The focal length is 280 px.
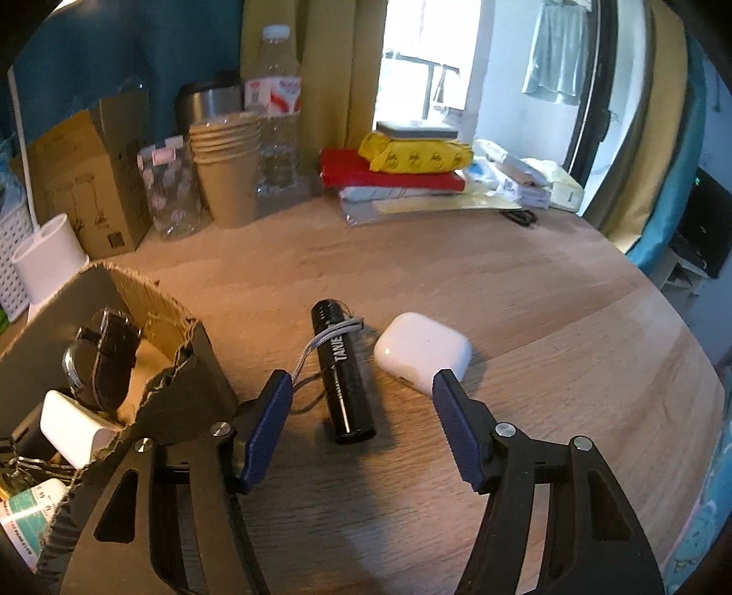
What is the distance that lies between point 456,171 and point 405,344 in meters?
0.292

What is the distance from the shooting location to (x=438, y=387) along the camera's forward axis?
0.108 meters

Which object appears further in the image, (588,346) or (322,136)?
(322,136)

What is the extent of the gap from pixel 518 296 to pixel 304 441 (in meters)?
0.200

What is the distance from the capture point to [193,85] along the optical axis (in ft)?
0.677

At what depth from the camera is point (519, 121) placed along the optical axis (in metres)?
1.743

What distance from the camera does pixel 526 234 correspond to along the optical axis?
300mm

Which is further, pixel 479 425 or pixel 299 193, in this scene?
pixel 299 193

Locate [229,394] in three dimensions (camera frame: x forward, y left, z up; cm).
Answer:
(11.4, 6.0, -4.3)

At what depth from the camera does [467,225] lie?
11.84 inches

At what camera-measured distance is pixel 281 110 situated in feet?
0.839

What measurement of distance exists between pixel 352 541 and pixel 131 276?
168 millimetres

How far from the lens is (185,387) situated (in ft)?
0.264

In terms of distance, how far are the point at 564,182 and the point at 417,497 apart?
491 millimetres

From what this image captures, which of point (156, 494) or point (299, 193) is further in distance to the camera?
point (299, 193)

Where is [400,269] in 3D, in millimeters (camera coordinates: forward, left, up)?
(234, -32, 25)

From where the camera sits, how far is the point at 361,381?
0.469 feet
